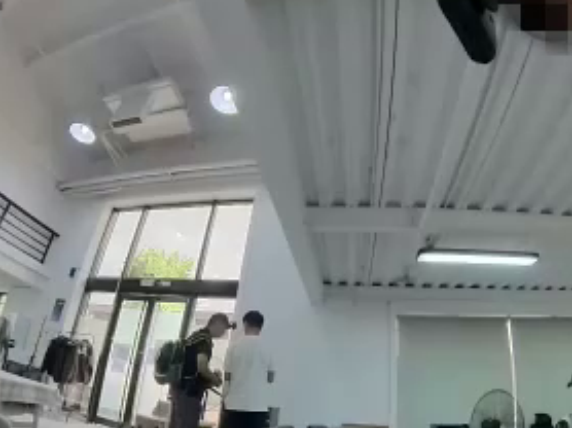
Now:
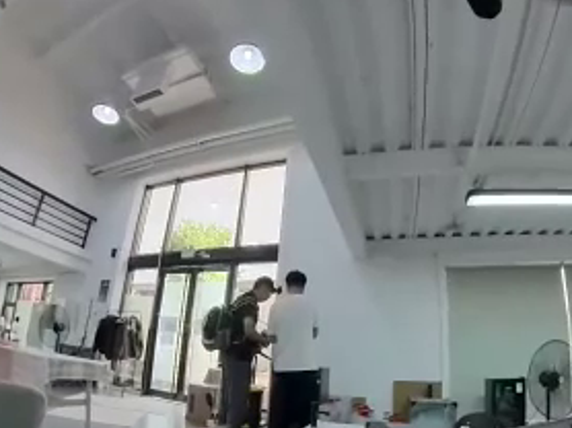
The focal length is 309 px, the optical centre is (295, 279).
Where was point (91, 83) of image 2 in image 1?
[73, 100]
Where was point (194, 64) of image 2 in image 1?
[175, 97]
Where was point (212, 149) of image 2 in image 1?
[183, 180]
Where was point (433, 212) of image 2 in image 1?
[387, 265]
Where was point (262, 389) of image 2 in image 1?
[211, 426]
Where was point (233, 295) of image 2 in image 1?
[189, 328]
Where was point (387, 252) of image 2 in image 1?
[343, 297]
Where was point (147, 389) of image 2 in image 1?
[93, 417]
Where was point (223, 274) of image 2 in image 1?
[180, 305]
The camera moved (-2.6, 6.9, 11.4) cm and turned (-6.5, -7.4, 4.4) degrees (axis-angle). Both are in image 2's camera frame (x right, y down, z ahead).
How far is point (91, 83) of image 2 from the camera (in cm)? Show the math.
In image 1: (73, 100)
Lens distortion: too large to triangulate
Depth ≈ 502.9 cm
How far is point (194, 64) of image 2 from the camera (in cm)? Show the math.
In image 1: (175, 97)
Lens distortion: too large to triangulate
Depth ≈ 427.1 cm
